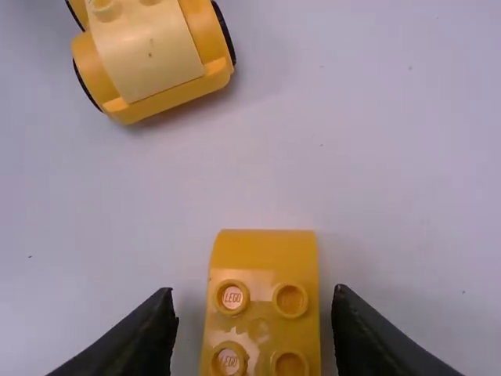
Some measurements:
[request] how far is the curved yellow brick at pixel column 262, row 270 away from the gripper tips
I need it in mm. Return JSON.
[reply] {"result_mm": 16}
